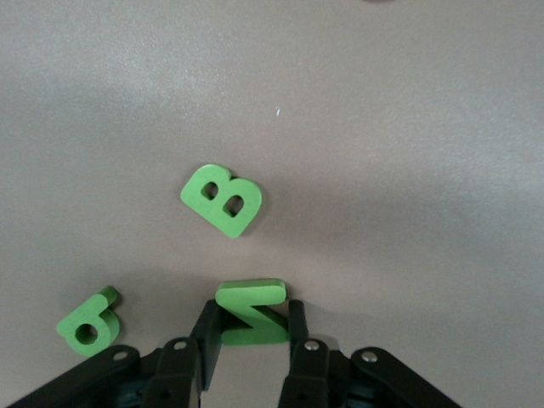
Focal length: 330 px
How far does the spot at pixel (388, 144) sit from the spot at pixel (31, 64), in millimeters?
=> The distance from the spot at pixel (31, 64) to the spot at pixel (388, 144) is 157 millimeters.
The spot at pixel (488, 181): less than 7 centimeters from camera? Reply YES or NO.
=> NO
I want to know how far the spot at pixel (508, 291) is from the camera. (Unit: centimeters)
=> The spot at pixel (508, 291) has a depth from the camera of 15.3 centimeters.
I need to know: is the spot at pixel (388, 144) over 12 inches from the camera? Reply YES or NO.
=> NO
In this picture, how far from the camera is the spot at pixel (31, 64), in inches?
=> The range from the camera to the spot at pixel (31, 64) is 5.5 inches.
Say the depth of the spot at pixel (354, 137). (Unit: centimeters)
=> Seen from the camera, the spot at pixel (354, 137) lies at a depth of 14.1 centimeters.
